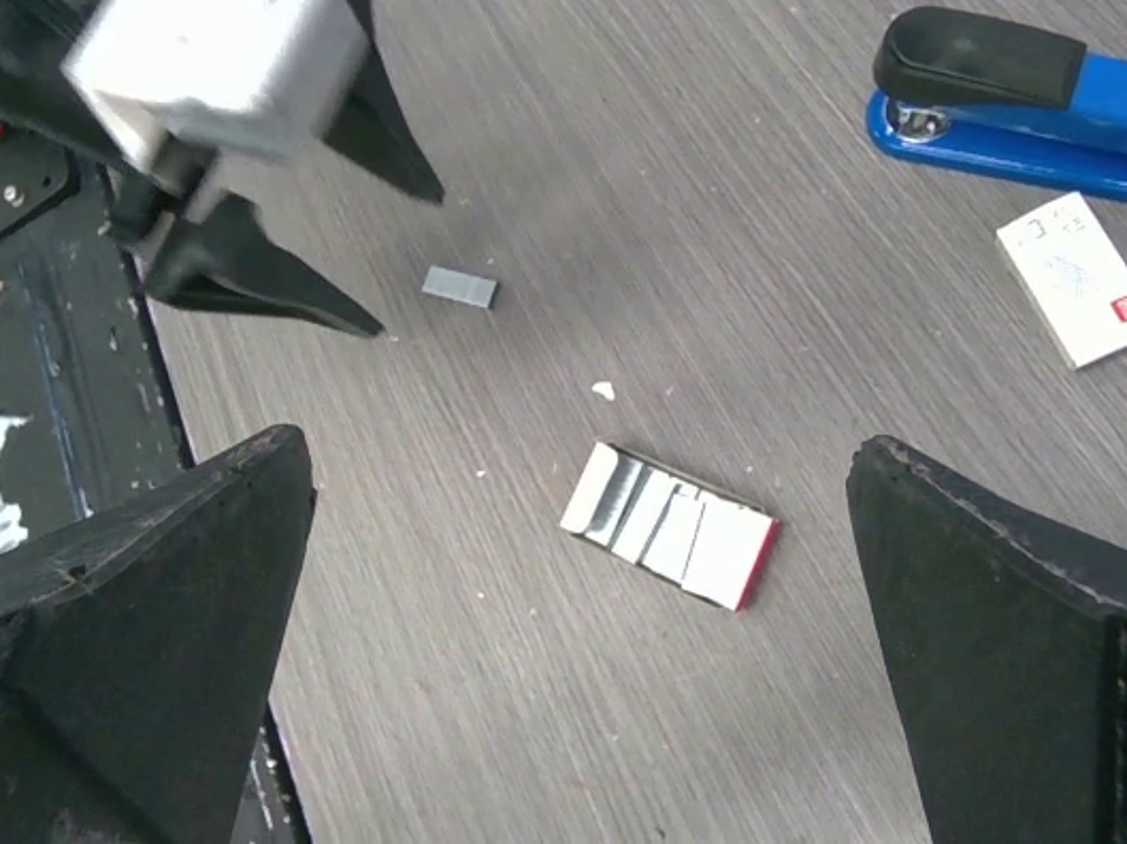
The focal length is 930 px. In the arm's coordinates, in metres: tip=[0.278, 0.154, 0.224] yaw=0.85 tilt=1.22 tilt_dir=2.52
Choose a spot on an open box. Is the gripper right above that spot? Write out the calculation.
Open box: pixel (667, 525)
Where the gripper would land: (743, 568)
Offset right in the image: about -0.027 m
Offset up in the image: about 0.017 m
Image right, in the arm's axes = (cos(yaw), sin(yaw)) = (cos(0.85), sin(0.85)) = (0.660, 0.751)
Image up, in the arm's axes = (-sin(yaw), cos(yaw)) = (-0.751, 0.660)
Move = offset right * image right + offset up * image up = -0.027 * (0.660, 0.751) + 0.017 * (-0.751, 0.660) = (-0.031, -0.009) m
New position = tip + move = (0.278, 0.154) + (-0.031, -0.009) = (0.247, 0.145) m
Length of the move = sqrt((-0.031)^2 + (-0.009)^2) = 0.032 m
Lined up (within 0.02 m)? 0.032 >= 0.02, so no
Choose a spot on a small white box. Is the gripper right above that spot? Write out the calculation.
Small white box: pixel (1079, 280)
Where the gripper would land: (743, 568)
Offset right in the image: about 0.123 m
Offset up in the image: about 0.091 m
Image right, in the arm's axes = (cos(yaw), sin(yaw)) = (cos(0.85), sin(0.85)) = (0.660, 0.751)
Image up, in the arm's axes = (-sin(yaw), cos(yaw)) = (-0.751, 0.660)
Move = offset right * image right + offset up * image up = 0.123 * (0.660, 0.751) + 0.091 * (-0.751, 0.660) = (0.013, 0.152) m
New position = tip + move = (0.278, 0.154) + (0.013, 0.152) = (0.291, 0.306) m
Length of the move = sqrt(0.013^2 + 0.152^2) = 0.153 m
Lined up (within 0.02 m)? 0.153 >= 0.02, so no
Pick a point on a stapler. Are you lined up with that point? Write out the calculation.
Stapler: pixel (1100, 120)
Where the gripper would land: (743, 568)
Offset right in the image: about 0.131 m
Offset up in the image: about 0.134 m
Image right, in the arm's axes = (cos(yaw), sin(yaw)) = (cos(0.85), sin(0.85)) = (0.660, 0.751)
Image up, in the arm's axes = (-sin(yaw), cos(yaw)) = (-0.751, 0.660)
Move = offset right * image right + offset up * image up = 0.131 * (0.660, 0.751) + 0.134 * (-0.751, 0.660) = (-0.014, 0.187) m
New position = tip + move = (0.278, 0.154) + (-0.014, 0.187) = (0.264, 0.341) m
Length of the move = sqrt((-0.014)^2 + 0.187^2) = 0.188 m
Lined up (within 0.02 m)? 0.188 >= 0.02, so no
